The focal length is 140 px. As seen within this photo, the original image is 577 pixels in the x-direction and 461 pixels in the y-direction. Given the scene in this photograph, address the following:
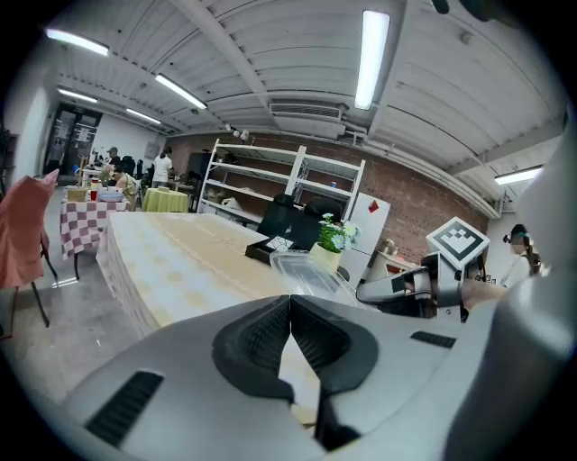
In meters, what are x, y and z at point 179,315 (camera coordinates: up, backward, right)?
(-0.125, -0.147, -0.157)

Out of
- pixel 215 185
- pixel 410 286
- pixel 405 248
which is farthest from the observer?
pixel 215 185

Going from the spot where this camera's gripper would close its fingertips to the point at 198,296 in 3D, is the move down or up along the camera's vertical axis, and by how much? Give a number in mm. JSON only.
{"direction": "down", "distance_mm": 63}

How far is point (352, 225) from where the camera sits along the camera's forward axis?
12.76 inches

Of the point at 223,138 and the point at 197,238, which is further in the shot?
the point at 223,138

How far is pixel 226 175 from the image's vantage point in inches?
120.57

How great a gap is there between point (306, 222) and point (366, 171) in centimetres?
202.5

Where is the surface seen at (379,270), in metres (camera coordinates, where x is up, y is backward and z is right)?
(-0.700, -2.026, 1.552)

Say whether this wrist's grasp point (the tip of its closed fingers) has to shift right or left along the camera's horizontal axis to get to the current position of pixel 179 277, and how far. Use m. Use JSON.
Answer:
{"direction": "left", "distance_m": 0.221}

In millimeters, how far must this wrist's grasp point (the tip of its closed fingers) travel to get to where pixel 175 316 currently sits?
186

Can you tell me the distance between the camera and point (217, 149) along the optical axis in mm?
2697

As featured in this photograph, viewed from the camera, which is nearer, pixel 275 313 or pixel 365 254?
pixel 275 313

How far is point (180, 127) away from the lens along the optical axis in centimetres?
330.5

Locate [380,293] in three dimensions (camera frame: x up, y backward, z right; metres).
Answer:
(-0.087, -0.154, 0.124)

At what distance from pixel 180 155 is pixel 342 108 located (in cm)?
501.4

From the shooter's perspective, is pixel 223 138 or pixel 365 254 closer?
pixel 365 254

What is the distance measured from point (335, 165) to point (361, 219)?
3.041 ft

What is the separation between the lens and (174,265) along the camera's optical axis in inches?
9.60

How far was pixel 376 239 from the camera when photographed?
1824 mm

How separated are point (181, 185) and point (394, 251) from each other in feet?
16.946

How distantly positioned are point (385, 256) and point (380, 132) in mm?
2249

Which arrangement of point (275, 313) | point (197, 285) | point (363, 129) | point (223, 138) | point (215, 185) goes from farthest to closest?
1. point (223, 138)
2. point (215, 185)
3. point (363, 129)
4. point (197, 285)
5. point (275, 313)

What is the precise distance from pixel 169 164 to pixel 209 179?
1.011 meters

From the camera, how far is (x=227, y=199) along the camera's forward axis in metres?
2.490

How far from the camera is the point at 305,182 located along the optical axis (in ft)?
6.607

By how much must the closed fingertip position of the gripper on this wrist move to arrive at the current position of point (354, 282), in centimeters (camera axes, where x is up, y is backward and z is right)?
(-78.4, -185.1, 104.9)

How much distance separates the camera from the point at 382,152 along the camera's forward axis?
197.9 centimetres
